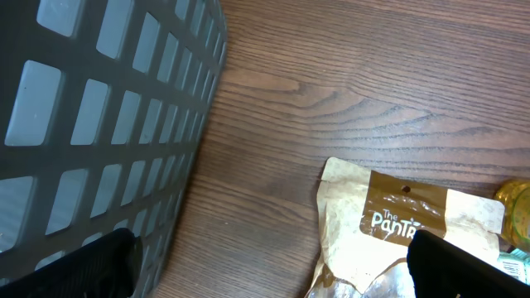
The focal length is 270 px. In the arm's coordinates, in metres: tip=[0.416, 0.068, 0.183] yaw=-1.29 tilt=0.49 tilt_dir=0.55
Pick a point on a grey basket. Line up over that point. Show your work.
Grey basket: at (113, 62)
Going straight down, the gripper lands at: (290, 185)
Error right in the image ≈ -0.067 m
Error up in the image ≈ 0.071 m
Image right, in the arm's axes = (cos(yaw), sin(yaw)) = (cos(-1.29), sin(-1.29)) = (0.277, -0.961)
Image up, in the arm's axes = (-sin(yaw), cos(yaw)) = (0.961, 0.277)
Move = error right × image right + error up × image up = -0.067 × (0.277, -0.961) + 0.071 × (0.961, 0.277) = (0.050, 0.084) m
New position = tip + move = (0.416, 0.068) + (0.050, 0.084) = (0.466, 0.152) m
Length of the move = √(0.050² + 0.084²) = 0.098 m
Lined up before the move (within 0.02 m)? 0.098 ≥ 0.02, so no
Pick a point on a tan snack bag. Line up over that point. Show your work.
Tan snack bag: at (376, 206)
Going straight down, the gripper lands at: (290, 185)
Error right in the image ≈ 0.078 m
Error up in the image ≈ -0.013 m
Image right, in the arm's axes = (cos(yaw), sin(yaw)) = (cos(-1.29), sin(-1.29)) = (0.277, -0.961)
Image up, in the arm's axes = (-sin(yaw), cos(yaw)) = (0.961, 0.277)
Move = error right × image right + error up × image up = 0.078 × (0.277, -0.961) + (-0.013) × (0.961, 0.277) = (0.009, -0.079) m
New position = tip + move = (0.416, 0.068) + (0.009, -0.079) = (0.425, -0.011) m
Length of the move = √(0.009² + (-0.079)²) = 0.080 m
Lined up before the move (within 0.02 m)? 0.080 ≥ 0.02, so no
